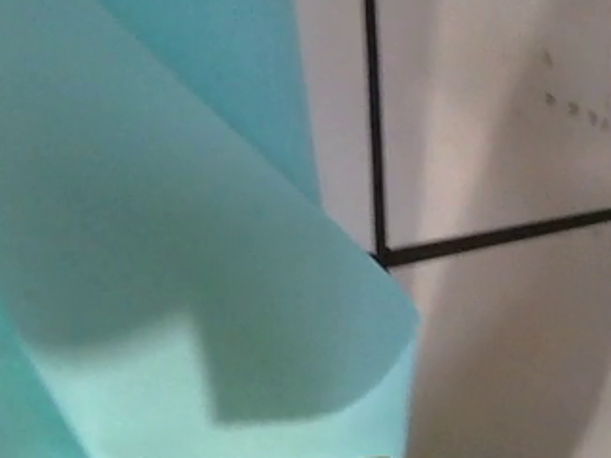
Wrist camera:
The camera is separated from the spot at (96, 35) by 101 millimeters.
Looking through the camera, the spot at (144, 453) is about 112 millimeters away.
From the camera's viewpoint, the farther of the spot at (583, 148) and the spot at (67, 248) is the spot at (583, 148).
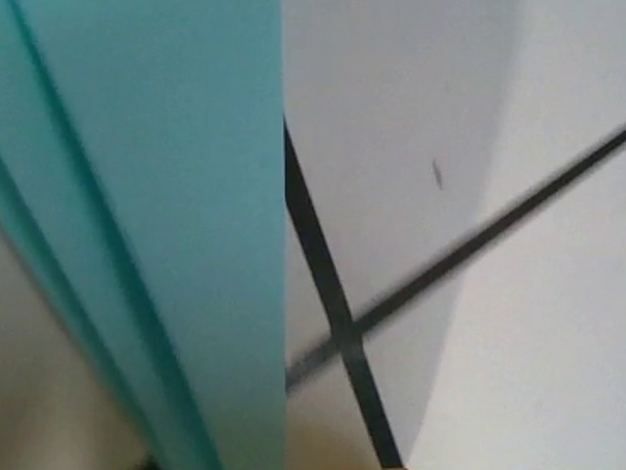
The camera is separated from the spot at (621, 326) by 136 millimeters.
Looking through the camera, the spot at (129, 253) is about 70 millimeters away.
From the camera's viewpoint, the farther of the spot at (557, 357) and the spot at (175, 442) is the spot at (557, 357).
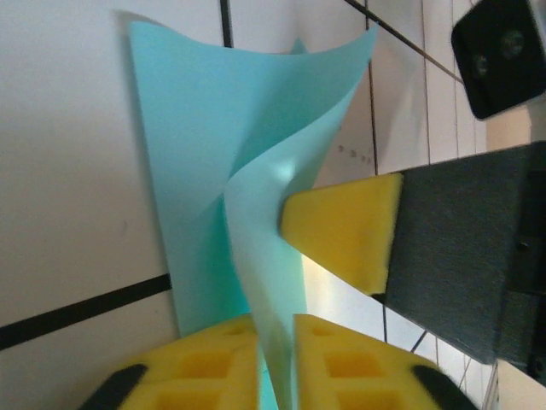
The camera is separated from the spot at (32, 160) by 61 millimeters.
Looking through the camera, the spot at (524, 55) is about 115 millimeters away.
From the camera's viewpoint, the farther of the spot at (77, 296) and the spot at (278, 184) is the spot at (278, 184).
